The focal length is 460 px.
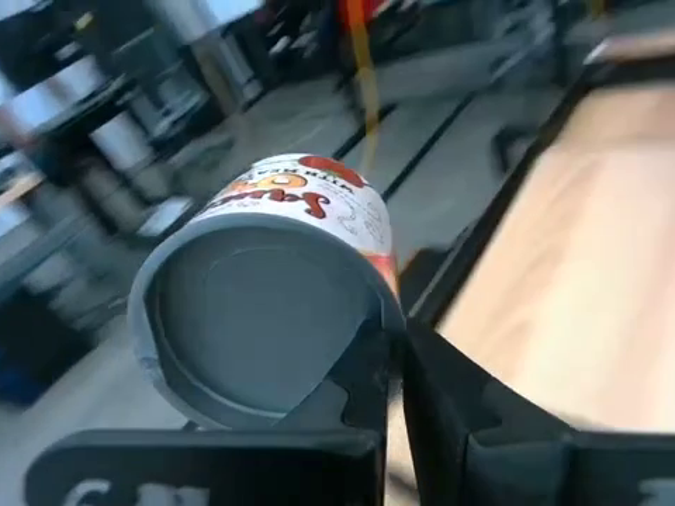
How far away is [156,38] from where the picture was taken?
339.2cm

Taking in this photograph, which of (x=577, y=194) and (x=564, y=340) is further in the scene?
(x=577, y=194)

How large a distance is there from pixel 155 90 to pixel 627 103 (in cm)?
344.4

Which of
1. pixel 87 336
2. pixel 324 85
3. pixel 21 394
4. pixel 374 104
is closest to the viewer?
pixel 21 394

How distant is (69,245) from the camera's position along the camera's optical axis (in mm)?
2653

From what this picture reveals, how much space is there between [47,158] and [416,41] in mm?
2748

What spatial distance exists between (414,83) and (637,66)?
10.004 feet

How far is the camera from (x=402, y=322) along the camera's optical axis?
0.099 meters

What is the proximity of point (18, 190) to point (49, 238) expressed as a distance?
364 millimetres

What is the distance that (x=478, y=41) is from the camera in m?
3.401

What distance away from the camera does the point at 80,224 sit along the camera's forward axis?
2.829 metres

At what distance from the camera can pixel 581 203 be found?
0.440 metres

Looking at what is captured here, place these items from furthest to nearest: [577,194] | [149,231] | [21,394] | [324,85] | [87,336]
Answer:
[324,85], [149,231], [87,336], [21,394], [577,194]

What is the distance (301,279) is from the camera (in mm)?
109

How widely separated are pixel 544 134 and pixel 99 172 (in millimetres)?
3179

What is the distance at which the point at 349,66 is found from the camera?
2.775 m

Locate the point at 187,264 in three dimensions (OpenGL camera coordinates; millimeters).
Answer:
(-36, -3, -111)

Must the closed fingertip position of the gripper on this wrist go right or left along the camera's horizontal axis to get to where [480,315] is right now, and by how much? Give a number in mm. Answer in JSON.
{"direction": "right", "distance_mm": 109}

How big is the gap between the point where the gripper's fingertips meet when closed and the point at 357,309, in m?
0.010

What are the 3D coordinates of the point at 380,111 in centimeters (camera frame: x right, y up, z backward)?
(33.1, 108.5, -349.8)

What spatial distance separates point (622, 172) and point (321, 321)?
0.458m

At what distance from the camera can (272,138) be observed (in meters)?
4.014

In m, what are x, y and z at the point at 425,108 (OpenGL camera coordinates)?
(0.623, 1.019, -3.212)

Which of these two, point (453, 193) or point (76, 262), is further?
point (76, 262)

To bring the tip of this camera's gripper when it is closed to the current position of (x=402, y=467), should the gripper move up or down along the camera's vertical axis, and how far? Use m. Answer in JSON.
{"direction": "down", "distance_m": 0.127}

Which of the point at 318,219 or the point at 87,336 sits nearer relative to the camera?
the point at 318,219

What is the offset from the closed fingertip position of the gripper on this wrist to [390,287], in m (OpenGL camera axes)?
(-0.001, 0.013, 0.011)
